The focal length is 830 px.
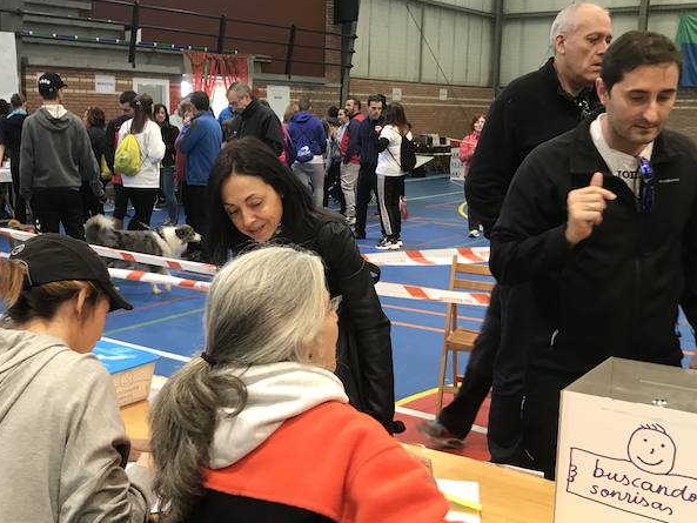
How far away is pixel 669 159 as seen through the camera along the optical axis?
7.21ft

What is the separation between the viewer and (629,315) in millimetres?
2177

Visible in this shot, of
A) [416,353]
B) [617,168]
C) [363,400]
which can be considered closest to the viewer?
[617,168]

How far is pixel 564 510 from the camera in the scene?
161cm

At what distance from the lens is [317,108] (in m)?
18.1

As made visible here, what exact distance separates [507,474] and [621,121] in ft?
3.00

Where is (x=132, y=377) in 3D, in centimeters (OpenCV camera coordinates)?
(-70, 38, 267)

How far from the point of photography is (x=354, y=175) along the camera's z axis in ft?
35.4

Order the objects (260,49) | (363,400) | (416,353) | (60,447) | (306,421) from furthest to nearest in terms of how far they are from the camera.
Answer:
(260,49) > (416,353) > (363,400) > (60,447) > (306,421)

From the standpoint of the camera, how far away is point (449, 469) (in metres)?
2.08

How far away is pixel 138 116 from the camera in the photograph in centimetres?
840

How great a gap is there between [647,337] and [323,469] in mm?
1286

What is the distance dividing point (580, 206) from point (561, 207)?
0.28 metres

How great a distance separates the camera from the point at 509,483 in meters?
2.01

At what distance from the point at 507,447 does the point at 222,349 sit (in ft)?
5.71

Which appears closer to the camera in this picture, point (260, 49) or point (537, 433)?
point (537, 433)

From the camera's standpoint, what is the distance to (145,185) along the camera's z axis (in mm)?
8508

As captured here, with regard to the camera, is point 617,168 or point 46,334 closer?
point 46,334

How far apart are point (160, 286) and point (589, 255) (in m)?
6.04

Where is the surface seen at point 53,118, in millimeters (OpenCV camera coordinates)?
(-2431, -1179, 6845)

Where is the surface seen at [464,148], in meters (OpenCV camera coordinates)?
(1.63, -1.58, 11.89)

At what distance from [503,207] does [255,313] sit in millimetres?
1199
